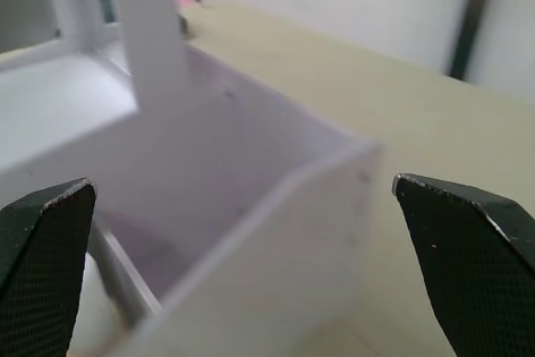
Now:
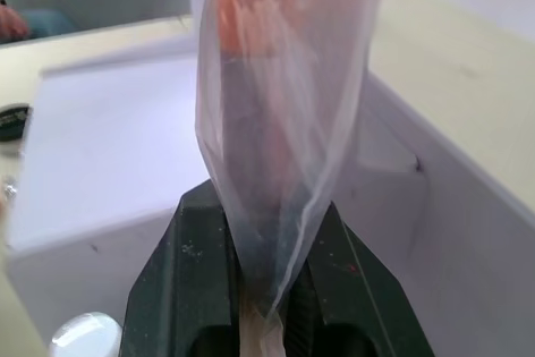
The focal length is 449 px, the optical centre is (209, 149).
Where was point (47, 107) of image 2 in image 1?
out of view
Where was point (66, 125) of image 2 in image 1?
out of view
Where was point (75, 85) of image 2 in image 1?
out of view
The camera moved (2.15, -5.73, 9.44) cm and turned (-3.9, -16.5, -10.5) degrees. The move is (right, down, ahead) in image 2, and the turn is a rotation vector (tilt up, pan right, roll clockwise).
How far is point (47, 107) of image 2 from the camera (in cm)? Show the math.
In image 1: out of view, so can't triangulate
Estimated depth ≈ 27.0 cm
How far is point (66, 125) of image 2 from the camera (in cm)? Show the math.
In image 1: out of view, so can't triangulate
Estimated depth ≈ 25.1 cm
